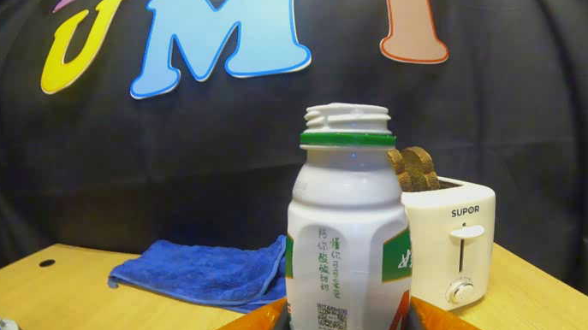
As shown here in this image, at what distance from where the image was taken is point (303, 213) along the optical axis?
0.098 meters

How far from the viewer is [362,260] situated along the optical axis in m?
0.087

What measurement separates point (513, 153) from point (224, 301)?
592mm

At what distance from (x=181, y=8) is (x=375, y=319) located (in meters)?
0.633

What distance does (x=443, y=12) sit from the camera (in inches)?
16.35

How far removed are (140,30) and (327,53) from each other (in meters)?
0.421

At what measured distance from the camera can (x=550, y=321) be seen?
151 mm

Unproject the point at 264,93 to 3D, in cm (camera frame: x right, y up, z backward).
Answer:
(-5.4, 13.7, -45.0)

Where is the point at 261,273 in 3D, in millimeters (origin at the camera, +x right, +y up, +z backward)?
(-53, -178, -372)

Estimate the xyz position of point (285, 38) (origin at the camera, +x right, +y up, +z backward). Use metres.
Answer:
(-0.025, 0.253, -0.436)

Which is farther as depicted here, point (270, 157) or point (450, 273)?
point (270, 157)

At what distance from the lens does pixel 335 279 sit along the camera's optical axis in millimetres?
90

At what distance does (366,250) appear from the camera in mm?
87

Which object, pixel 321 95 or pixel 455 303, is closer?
pixel 455 303

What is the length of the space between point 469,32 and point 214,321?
0.721 metres

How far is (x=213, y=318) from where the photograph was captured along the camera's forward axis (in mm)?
301

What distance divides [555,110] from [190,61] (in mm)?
747

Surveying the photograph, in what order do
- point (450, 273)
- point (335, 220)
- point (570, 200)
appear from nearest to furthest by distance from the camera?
point (335, 220) < point (450, 273) < point (570, 200)

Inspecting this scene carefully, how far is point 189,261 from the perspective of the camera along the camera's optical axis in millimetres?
431

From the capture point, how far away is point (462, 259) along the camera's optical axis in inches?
9.00

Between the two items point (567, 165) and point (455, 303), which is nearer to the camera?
point (455, 303)

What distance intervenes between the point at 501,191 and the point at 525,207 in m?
0.080

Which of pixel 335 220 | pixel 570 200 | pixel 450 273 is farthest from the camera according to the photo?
pixel 570 200
